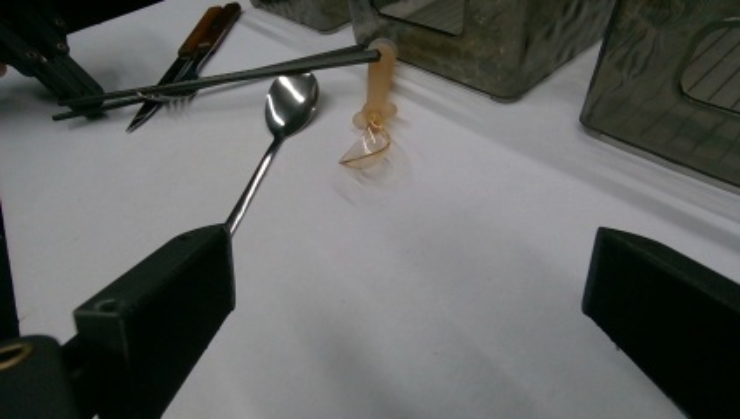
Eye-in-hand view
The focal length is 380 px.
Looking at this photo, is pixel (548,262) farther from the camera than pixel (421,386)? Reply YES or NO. YES
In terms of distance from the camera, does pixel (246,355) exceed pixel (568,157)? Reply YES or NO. NO
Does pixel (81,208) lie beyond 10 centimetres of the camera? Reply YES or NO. YES
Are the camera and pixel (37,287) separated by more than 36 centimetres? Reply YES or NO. NO
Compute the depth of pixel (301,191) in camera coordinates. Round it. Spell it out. twenty centimetres
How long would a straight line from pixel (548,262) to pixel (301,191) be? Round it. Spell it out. twelve centimetres
